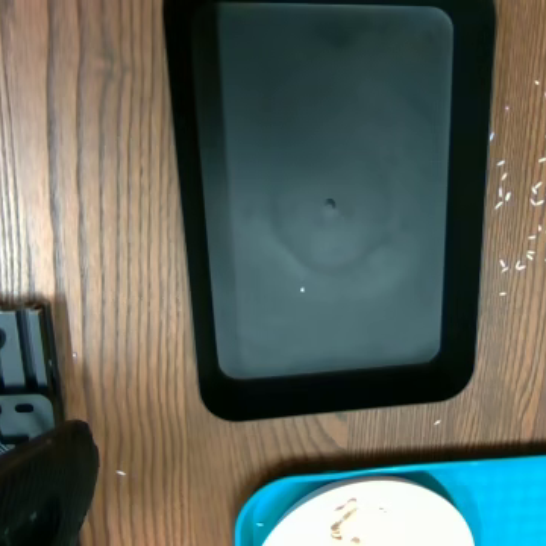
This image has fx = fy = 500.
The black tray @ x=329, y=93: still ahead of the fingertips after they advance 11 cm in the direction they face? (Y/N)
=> Y.
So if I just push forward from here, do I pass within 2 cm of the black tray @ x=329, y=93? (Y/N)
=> N.
